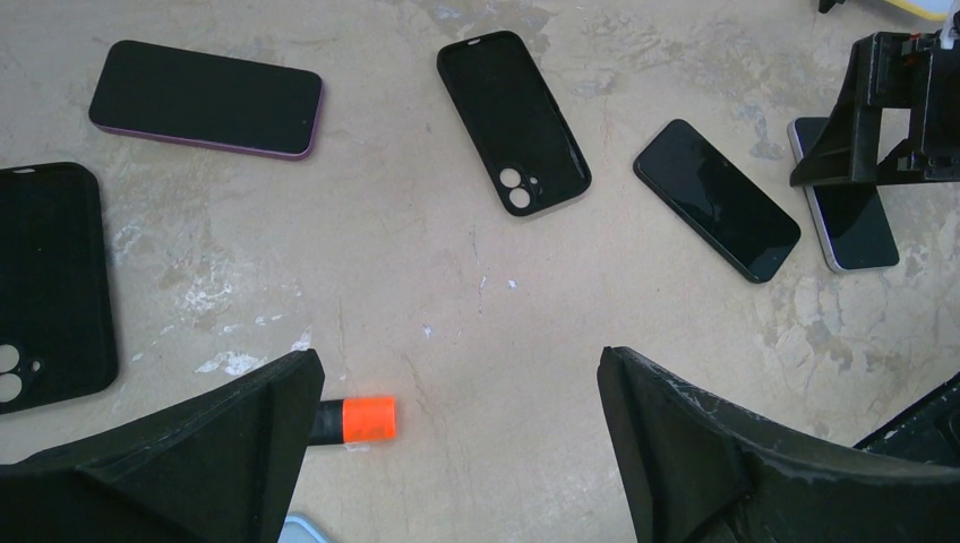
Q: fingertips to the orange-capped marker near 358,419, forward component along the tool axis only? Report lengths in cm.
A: 5.7 cm
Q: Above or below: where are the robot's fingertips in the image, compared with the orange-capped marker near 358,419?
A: above
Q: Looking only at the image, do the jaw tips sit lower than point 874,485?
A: no
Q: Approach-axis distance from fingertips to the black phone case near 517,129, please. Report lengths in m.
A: 0.264 m
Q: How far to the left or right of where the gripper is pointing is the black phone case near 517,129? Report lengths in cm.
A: 3.2 cm right
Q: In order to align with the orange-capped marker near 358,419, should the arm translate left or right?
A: left
